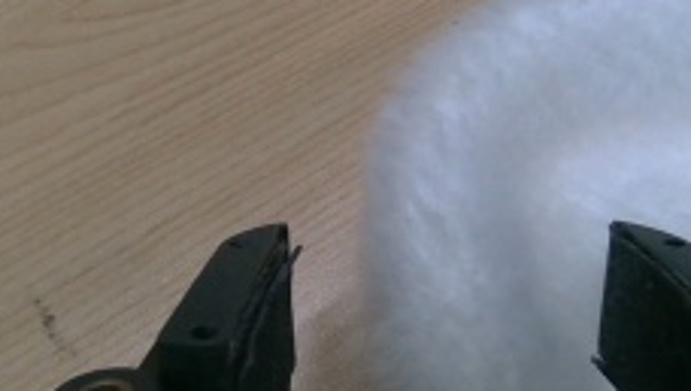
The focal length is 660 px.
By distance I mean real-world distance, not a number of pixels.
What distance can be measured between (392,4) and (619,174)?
0.223 feet

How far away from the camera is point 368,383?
0.135 metres

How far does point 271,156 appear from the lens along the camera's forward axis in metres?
0.153

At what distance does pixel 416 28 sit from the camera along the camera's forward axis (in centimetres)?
16.1

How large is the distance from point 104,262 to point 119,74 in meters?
0.046

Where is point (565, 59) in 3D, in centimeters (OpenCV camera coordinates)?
(5.2, -3.2, 15.6)

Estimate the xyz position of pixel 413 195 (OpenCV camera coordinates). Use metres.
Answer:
(0.015, 0.000, 0.148)

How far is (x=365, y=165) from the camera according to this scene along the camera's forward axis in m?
0.151

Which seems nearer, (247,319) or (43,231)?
(247,319)

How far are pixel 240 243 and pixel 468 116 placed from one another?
7.6cm

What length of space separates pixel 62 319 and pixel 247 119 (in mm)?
60

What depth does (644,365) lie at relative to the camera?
8.6cm

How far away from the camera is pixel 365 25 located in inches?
6.40

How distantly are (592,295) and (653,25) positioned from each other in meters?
0.069

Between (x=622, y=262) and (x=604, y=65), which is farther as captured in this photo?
(x=604, y=65)

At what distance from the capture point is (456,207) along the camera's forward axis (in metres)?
0.146

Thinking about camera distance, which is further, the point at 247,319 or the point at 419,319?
the point at 419,319

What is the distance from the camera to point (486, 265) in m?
0.141

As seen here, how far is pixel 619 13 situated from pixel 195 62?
103mm

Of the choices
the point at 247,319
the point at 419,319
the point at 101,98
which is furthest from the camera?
the point at 101,98

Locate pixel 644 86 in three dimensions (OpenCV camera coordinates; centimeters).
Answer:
(7.0, -2.5, 15.2)

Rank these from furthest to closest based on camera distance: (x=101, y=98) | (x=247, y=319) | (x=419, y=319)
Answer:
(x=101, y=98), (x=419, y=319), (x=247, y=319)

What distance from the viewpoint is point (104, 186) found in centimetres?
15.4
